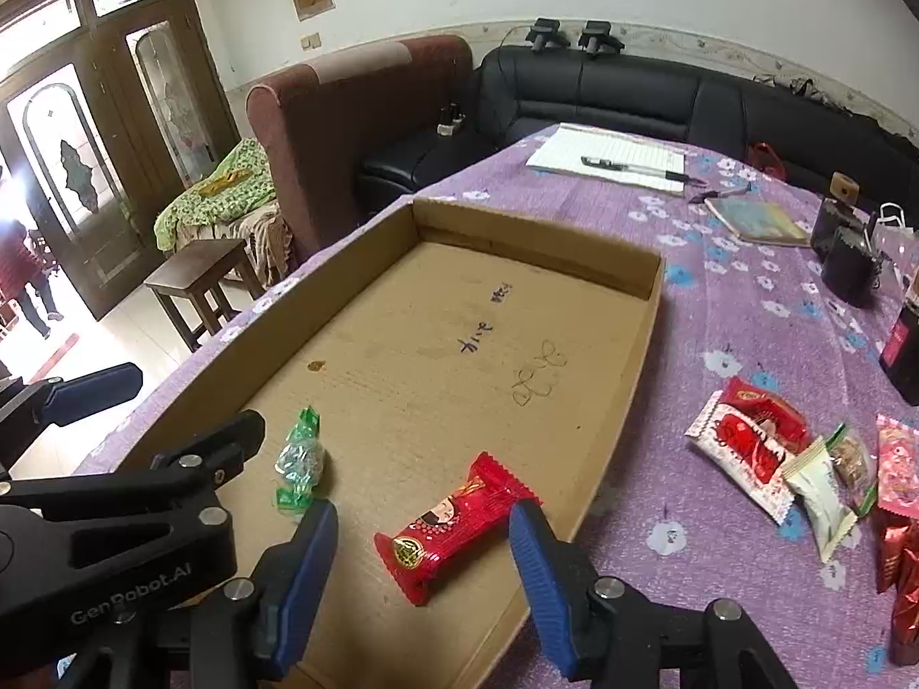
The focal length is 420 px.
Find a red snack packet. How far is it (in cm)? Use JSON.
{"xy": [413, 555], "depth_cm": 15.3}
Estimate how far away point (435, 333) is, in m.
0.257
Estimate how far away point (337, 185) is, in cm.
121.9
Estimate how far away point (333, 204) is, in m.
1.250
